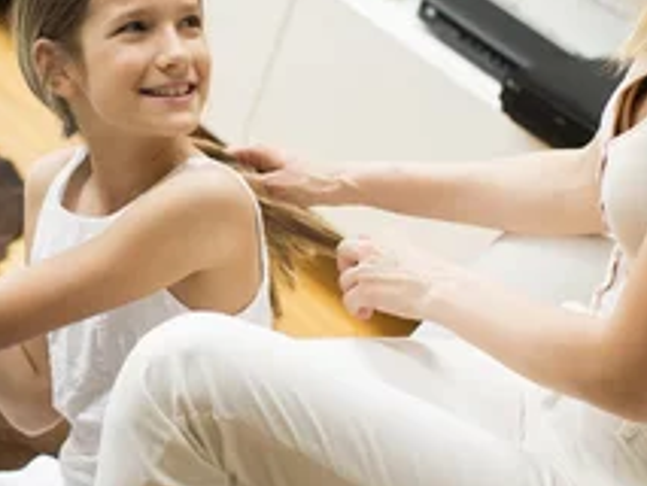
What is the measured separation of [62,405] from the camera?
204cm

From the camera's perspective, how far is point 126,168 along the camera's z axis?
1956 millimetres

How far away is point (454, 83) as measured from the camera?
3046mm

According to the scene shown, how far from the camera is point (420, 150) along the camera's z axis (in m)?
3.09

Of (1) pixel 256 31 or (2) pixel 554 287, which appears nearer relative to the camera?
(2) pixel 554 287

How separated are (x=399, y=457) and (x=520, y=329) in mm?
144

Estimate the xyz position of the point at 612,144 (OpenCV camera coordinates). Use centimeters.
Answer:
(24, -8, 179)

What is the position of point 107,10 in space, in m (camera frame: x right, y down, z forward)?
(-0.20, -0.21, 1.88)

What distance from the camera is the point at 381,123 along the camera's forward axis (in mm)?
3146

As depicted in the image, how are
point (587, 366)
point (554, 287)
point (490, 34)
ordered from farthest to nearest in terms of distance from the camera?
1. point (490, 34)
2. point (554, 287)
3. point (587, 366)

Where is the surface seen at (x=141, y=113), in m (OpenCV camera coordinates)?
(-0.16, -0.12, 1.87)

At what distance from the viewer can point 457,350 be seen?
1.91 metres

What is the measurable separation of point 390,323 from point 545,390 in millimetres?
1344

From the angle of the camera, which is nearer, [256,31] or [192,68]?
[192,68]

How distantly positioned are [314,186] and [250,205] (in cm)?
14

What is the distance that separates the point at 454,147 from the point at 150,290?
124cm

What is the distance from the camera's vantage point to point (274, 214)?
2057mm

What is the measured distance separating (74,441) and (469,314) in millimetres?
480

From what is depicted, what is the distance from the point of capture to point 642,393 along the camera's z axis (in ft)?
5.38

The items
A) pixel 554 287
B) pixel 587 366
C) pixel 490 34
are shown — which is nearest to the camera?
pixel 587 366

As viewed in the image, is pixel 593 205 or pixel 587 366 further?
pixel 593 205

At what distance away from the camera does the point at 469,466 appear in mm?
1682

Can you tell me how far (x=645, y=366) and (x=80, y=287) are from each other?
50 cm
